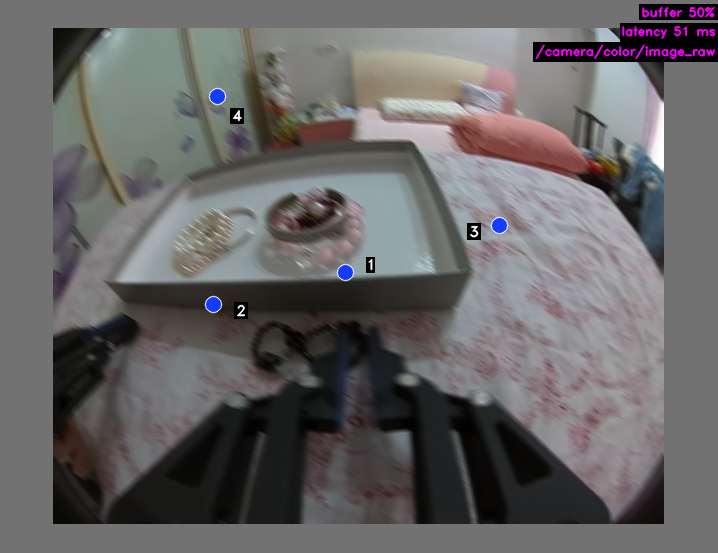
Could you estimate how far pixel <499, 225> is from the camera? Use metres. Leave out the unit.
0.185

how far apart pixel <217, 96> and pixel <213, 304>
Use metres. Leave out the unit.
1.766

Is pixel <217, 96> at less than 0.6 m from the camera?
No.

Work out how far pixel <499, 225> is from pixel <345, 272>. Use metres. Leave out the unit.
0.147

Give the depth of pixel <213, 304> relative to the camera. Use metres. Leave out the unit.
0.140

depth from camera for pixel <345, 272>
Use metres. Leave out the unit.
0.161

